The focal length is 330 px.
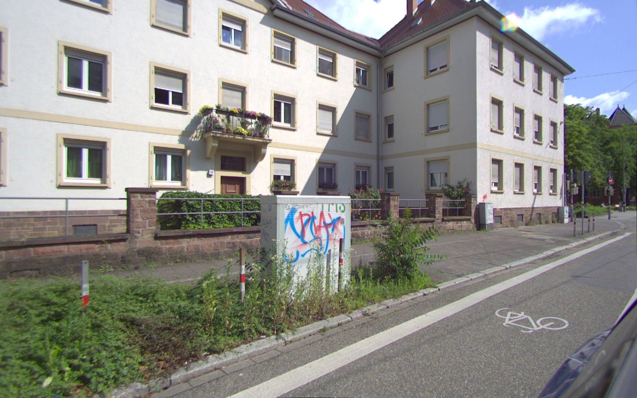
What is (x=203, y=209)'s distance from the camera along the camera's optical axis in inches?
324

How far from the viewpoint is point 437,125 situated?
20.8 m

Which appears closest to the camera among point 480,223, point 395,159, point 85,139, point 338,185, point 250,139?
point 85,139

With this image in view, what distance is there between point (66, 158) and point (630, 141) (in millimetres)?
75071

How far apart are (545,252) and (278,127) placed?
1161 centimetres

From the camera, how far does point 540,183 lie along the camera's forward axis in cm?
2052

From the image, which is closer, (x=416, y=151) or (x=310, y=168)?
(x=310, y=168)

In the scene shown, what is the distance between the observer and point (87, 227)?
37.5 ft

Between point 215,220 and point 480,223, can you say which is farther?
point 480,223

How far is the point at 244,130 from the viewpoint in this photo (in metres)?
13.7

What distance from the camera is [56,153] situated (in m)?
10.9

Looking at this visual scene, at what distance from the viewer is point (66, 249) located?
20.1 ft

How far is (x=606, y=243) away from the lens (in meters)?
12.5

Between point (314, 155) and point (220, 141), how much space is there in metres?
5.04

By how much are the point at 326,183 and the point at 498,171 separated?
29.0ft

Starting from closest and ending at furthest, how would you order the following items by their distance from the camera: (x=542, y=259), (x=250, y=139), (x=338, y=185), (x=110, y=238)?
(x=110, y=238) < (x=542, y=259) < (x=250, y=139) < (x=338, y=185)

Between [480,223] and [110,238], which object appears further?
[480,223]

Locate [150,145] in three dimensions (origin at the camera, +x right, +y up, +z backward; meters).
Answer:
(-6.24, 1.81, -12.53)

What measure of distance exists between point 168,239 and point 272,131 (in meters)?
9.42

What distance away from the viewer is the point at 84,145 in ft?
37.5

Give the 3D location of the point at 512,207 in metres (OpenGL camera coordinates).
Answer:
(10.56, -0.63, -17.55)

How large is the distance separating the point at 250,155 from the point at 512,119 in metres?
13.9

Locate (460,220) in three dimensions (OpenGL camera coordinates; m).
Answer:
(6.47, -1.05, -14.54)
